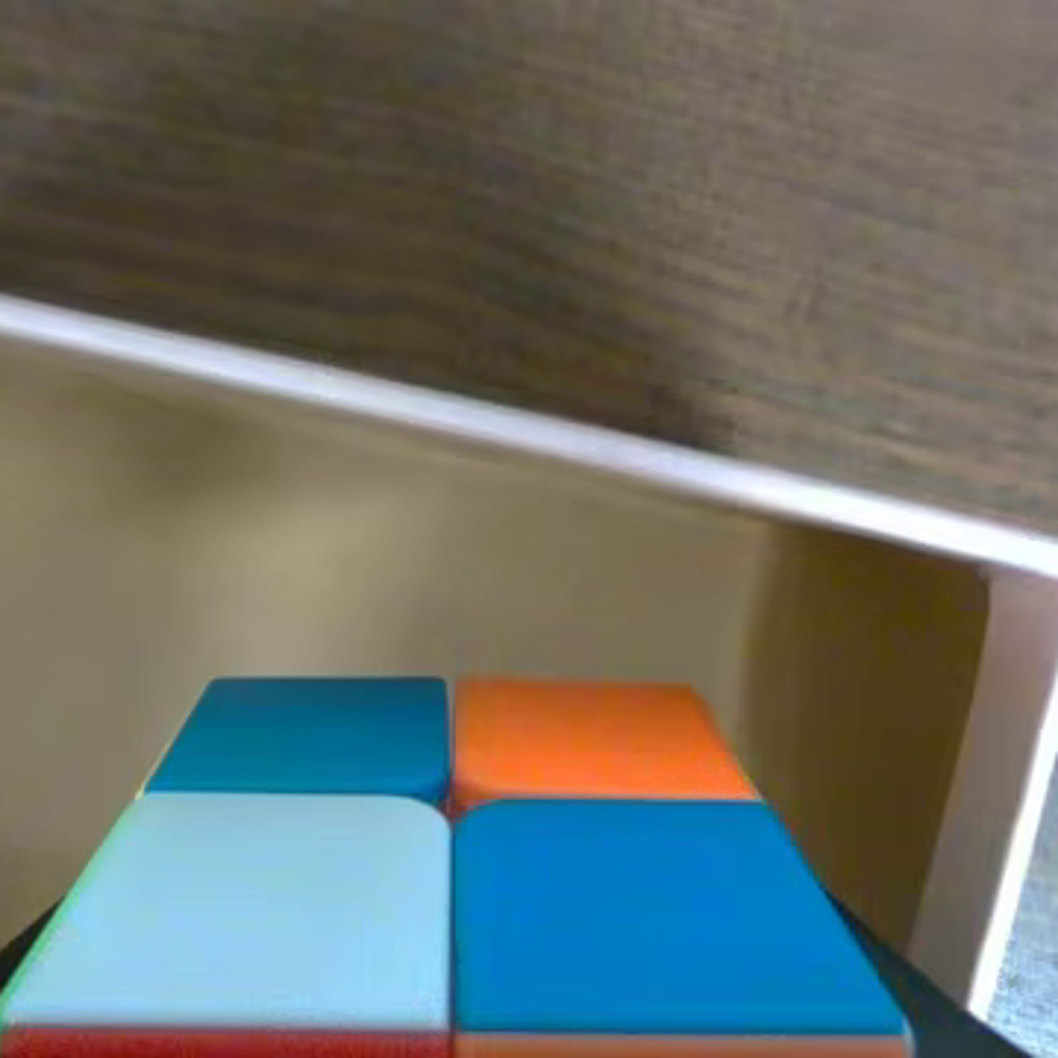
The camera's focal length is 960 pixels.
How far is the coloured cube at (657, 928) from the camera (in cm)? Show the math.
True size ≈ 2.7 cm
Edges: (456, 928), (844, 928)
Apparent size = 844 - 456 = 388 px
Depth = focal length * true size / apparent size = 960 * 2.7 / 388 = 6.7 cm
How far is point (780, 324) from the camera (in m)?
0.18
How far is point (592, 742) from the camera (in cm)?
8.8
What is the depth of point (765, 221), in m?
0.18
